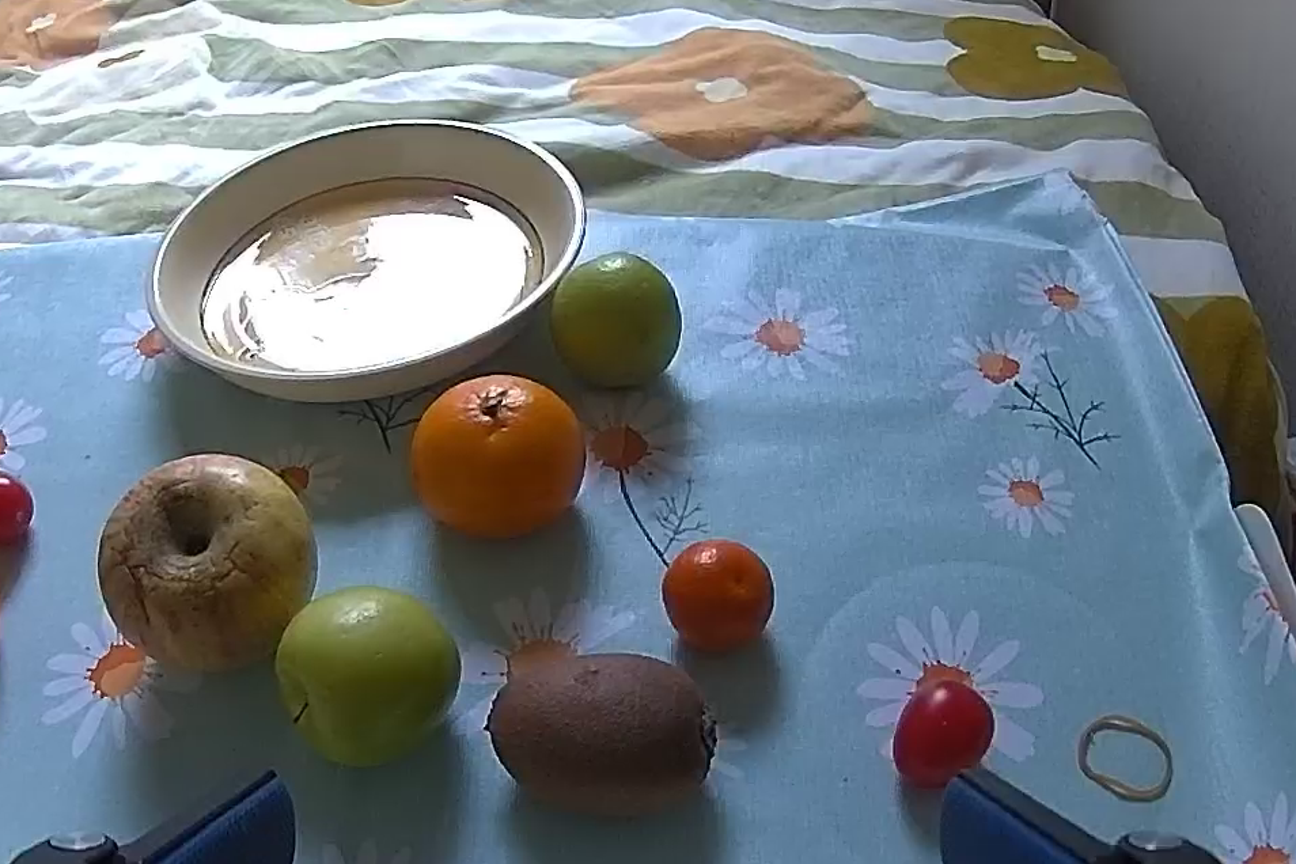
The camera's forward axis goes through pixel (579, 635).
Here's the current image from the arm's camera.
What is the position of the kiwi in cm, measured from the camera along the axes x right, y down, z forward?
-0.5, 5.5, 28.6
